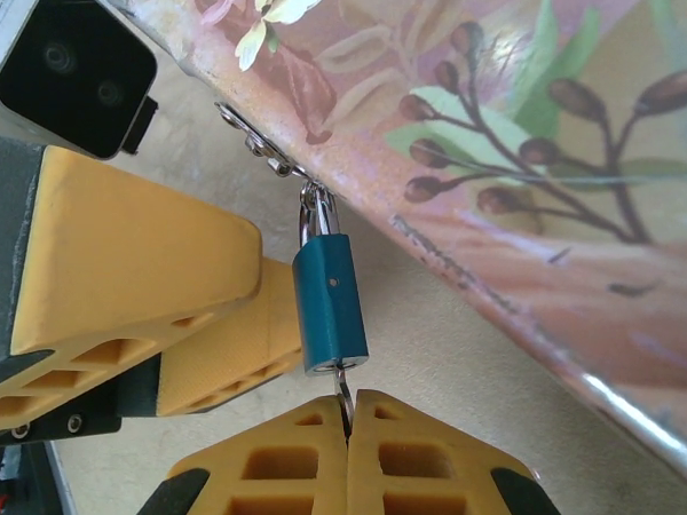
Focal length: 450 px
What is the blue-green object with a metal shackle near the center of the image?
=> A padlock
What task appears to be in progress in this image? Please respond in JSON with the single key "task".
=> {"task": "operating a padlock with a key held in a gripper"}
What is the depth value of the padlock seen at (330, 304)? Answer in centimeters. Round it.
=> 9 cm
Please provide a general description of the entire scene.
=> Yellow gripper fingers with black parts surround a small teal lock, which hangs from a metal hasp on a box decorated with flowers, leaves and brown buds. One pair of fingers holds a thin metal piece at the bottom of the lock. A pale surface lies beneath, and a dark, glossy device is visible in the upper left corner.
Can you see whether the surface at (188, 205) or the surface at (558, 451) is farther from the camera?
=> The surface at (558, 451)
